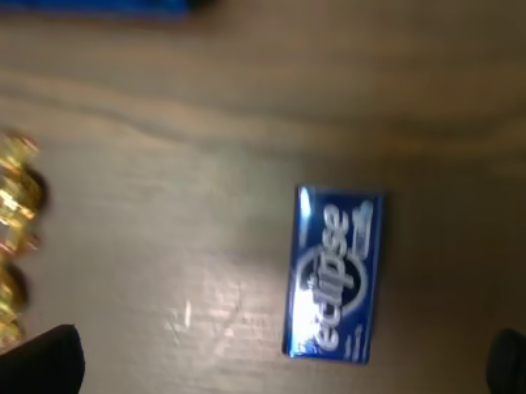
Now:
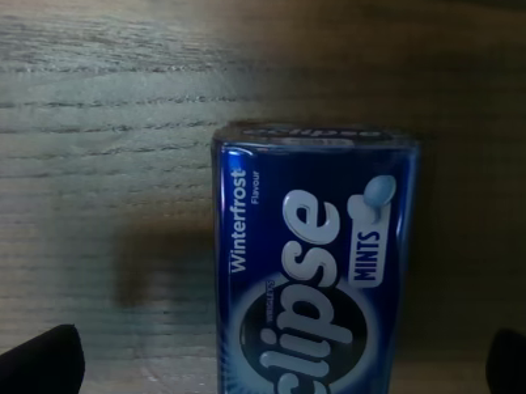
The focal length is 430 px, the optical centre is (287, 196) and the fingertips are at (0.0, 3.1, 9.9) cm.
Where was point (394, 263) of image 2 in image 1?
[372, 247]
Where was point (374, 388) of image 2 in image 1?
[365, 313]
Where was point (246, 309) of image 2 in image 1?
[304, 263]
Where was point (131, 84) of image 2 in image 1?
[256, 164]
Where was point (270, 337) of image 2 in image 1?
[314, 278]
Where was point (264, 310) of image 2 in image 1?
[312, 265]
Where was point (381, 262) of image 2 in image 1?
[367, 246]
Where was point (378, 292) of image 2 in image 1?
[366, 261]
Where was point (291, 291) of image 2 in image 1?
[325, 255]
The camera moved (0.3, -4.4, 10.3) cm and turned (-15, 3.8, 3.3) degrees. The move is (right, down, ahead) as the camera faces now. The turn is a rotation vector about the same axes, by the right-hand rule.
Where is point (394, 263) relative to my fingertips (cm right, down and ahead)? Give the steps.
Match in image 1: (372, 247)
Lens distortion: small
Corrected for the turn = (372, 247) rotated by (15, -3.8, -3.3) degrees = (342, 130)
Disparity in y = 130 - 263 = -133 px
Pixels from centre = 130 - 196 = -66 px
Depth = (focal length × move down - pixels from centre × move ahead) / disparity = (430 × (-4.4) - (-66) × 10.3) / (-133) = (-1892 - (-679.8)) / (-133) = -1212.2 / (-133) = 9.1 cm
Right of the camera = (x - centre x) × depth / focal length = (394 - 287) × 9.1 / 430 = 2.3 cm
Down from the camera = (y - centre y) × depth / focal length = (263 - 196) × 9.1 / 430 = 1.4 cm
From the fingertips = (right, down, depth) - fingertips = (2.3, 1.4, 9.1) - (0.0, 3.1, 9.9) = (2.3, -1.7, -0.8) cm
If I closed now, would that point be between the fingertips? no
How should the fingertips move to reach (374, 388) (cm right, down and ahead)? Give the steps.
Match in image 1: (365, 313)
Lens distortion: small
Corrected for the turn = (365, 313) rotated by (15, -3.8, -3.3) degrees = (337, 193)
Disparity in y = 193 - 388 = -195 px
Pixels from centre = 193 - 196 = -3 px
Depth = (focal length × move down - pixels from centre × move ahead) / disparity = (430 × (-4.4) - (-3) × 10.3) / (-195) = (-1892 - (-30.9)) / (-195) = -1861.1 / (-195) = 9.5 cm
Right of the camera = (x - centre x) × depth / focal length = (374 - 287) × 9.5 / 430 = 1.9 cm
Down from the camera = (y - centre y) × depth / focal length = (388 - 196) × 9.5 / 430 = 4.2 cm
From the fingertips = (right, down, depth) - fingertips = (1.9, 4.2, 9.5) - (0.0, 3.1, 9.9) = (1.9, 1.1, -0.4) cm
If I closed now, would that point be between the fingertips? yes
